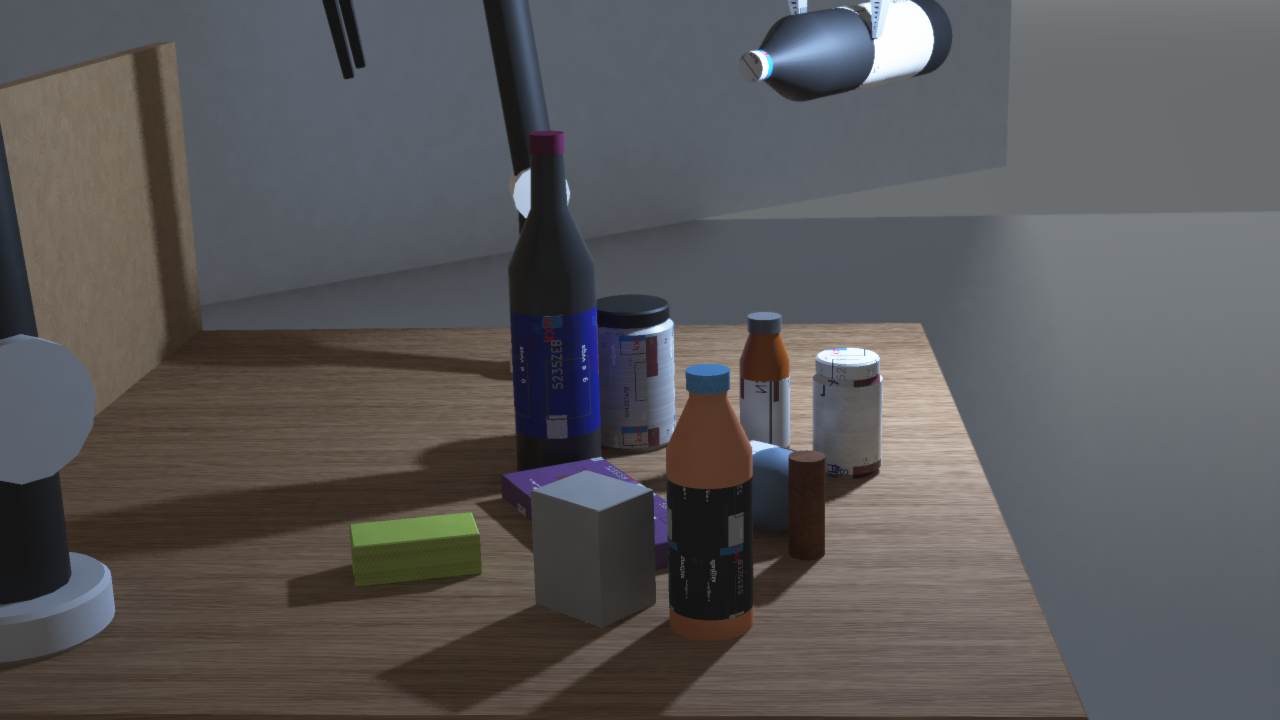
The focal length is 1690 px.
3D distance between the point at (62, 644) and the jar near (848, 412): 0.66 m
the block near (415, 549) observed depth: 1.27 m
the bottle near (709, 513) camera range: 1.14 m
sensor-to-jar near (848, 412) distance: 1.45 m
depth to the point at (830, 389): 1.45 m
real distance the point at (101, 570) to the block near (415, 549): 0.23 m
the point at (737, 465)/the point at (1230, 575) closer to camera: The point at (737, 465)
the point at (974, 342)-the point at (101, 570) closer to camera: The point at (101, 570)
